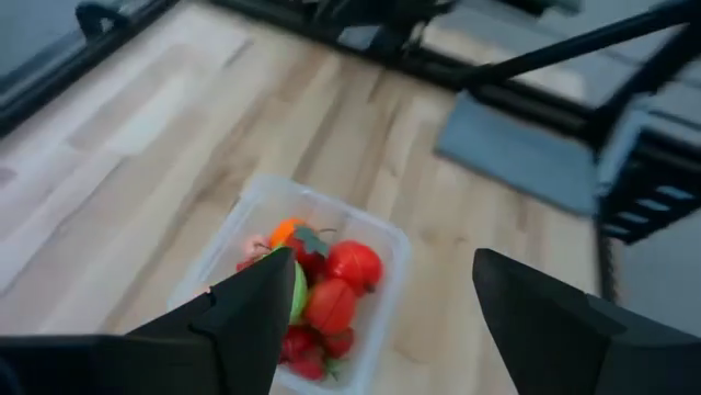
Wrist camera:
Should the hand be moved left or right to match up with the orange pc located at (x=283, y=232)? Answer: Left.
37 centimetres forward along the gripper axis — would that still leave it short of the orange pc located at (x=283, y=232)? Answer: No.
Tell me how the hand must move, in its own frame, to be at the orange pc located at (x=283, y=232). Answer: 8.3 centimetres left, 9.8 centimetres down, 23.3 centimetres forward.
